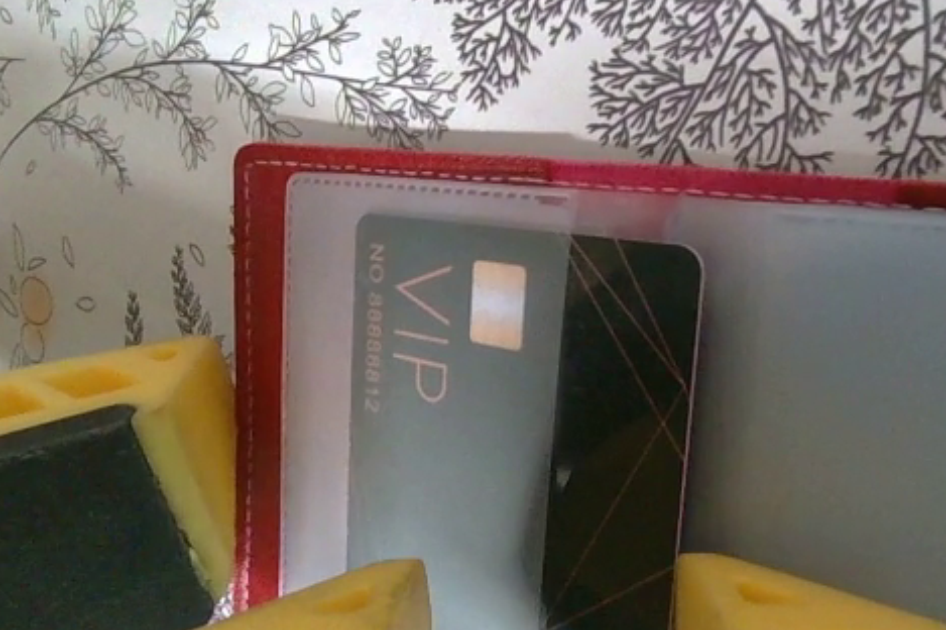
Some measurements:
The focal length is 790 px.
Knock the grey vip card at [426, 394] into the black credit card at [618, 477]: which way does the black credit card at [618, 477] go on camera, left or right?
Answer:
right
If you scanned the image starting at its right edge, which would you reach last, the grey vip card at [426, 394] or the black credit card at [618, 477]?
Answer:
the grey vip card
